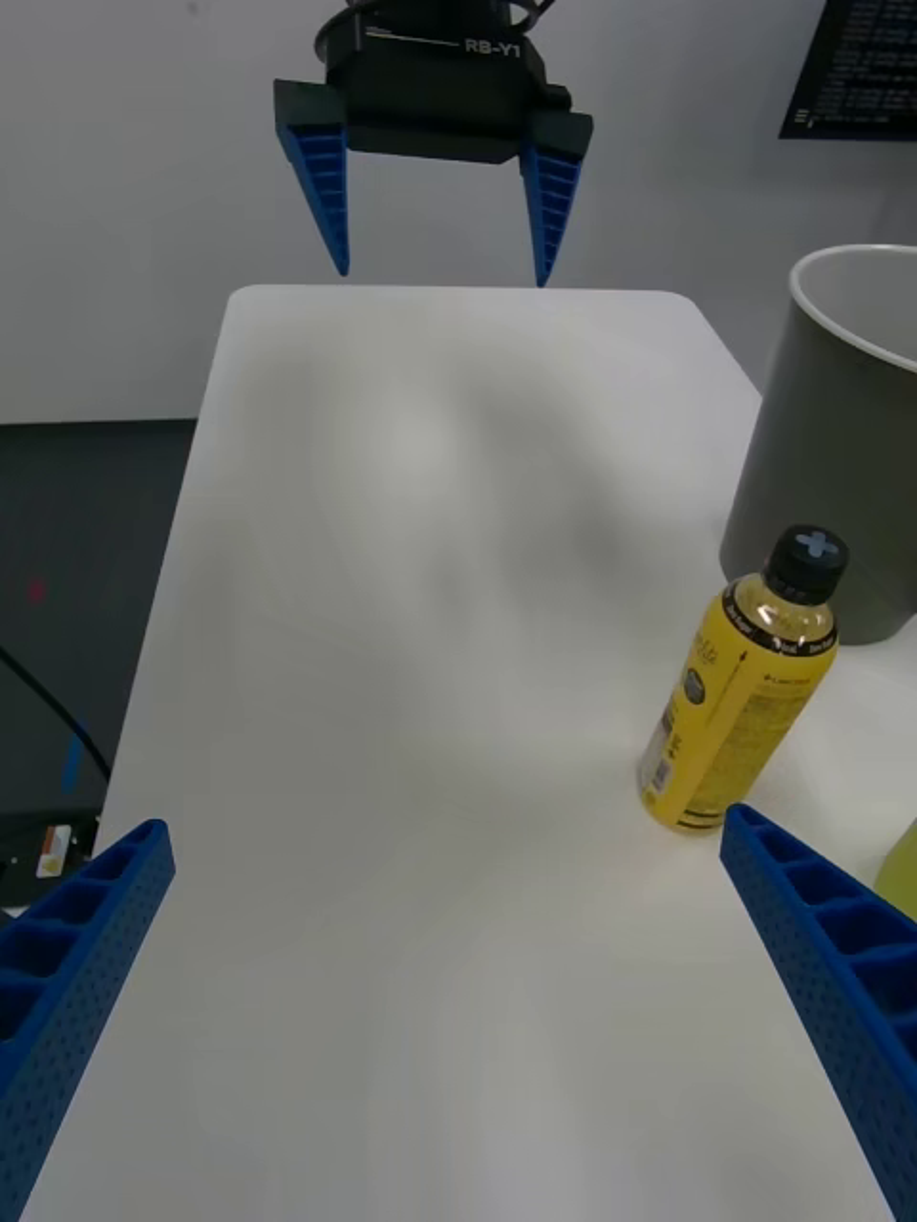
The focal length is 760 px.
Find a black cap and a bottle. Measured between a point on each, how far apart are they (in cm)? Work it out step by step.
Black cap: at (810, 566), depth ≈ 31.9 cm
Bottle: at (755, 655), depth ≈ 34.5 cm
Offset across the image ≈ 4.2 cm
Depth offset = 34.5 - 31.9 = 2.6 cm
Straight-line distance = √(offset across the image² + depth offset²) = √(4.2² + 2.6²) = 4.9 cm
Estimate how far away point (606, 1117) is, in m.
0.350
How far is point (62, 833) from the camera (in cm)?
98.1
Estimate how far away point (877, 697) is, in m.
0.541
